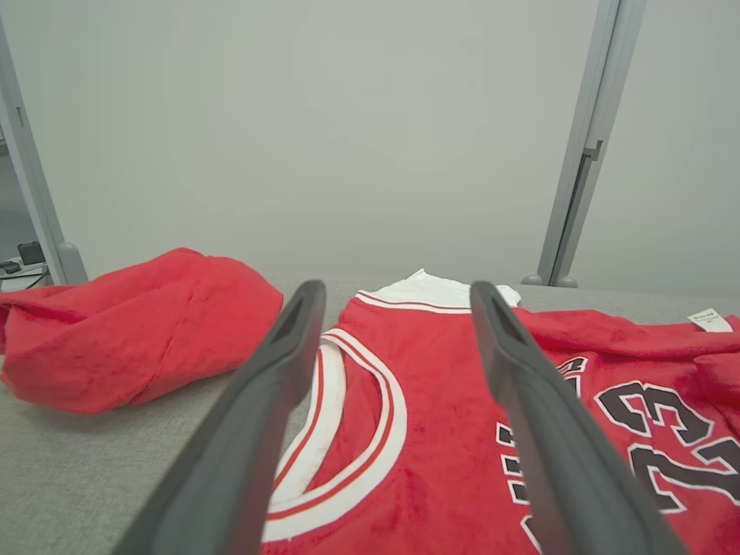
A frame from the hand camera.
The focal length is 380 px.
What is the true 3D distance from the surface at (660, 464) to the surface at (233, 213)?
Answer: about 71.4cm
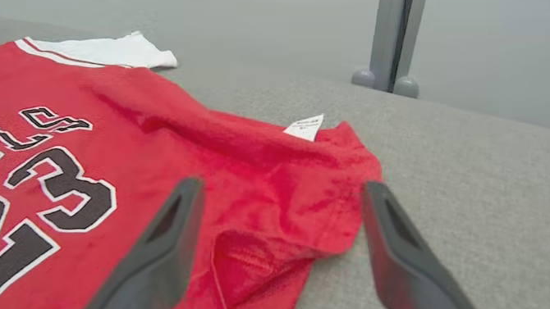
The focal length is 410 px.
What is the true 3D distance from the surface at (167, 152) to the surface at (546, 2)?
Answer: about 50.6cm
